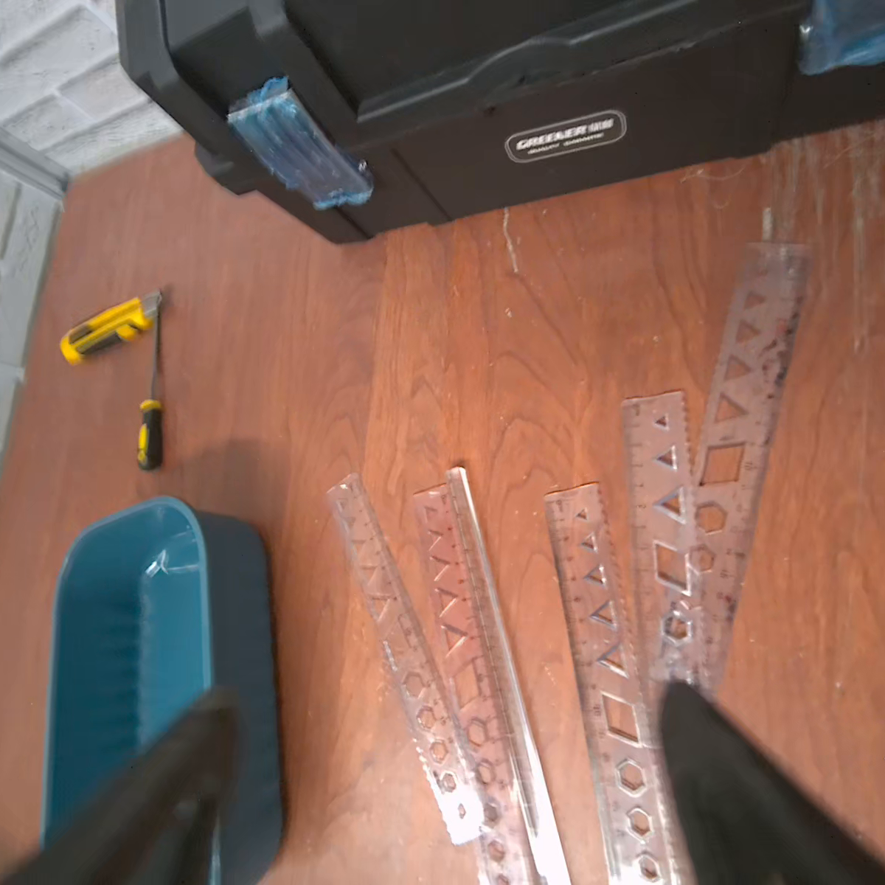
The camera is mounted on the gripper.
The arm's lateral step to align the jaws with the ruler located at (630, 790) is 8.1 cm to the right.
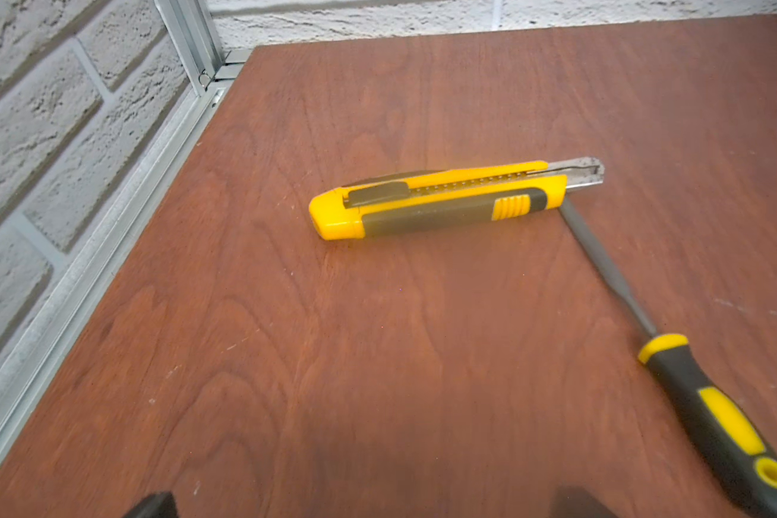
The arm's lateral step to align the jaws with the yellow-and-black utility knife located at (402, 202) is 1.8 cm to the right.
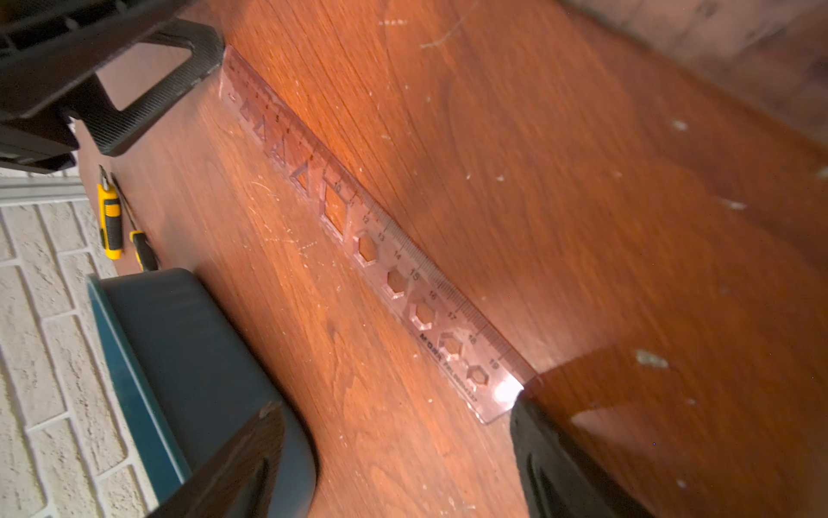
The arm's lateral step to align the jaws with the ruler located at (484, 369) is 2.7 cm to the right.
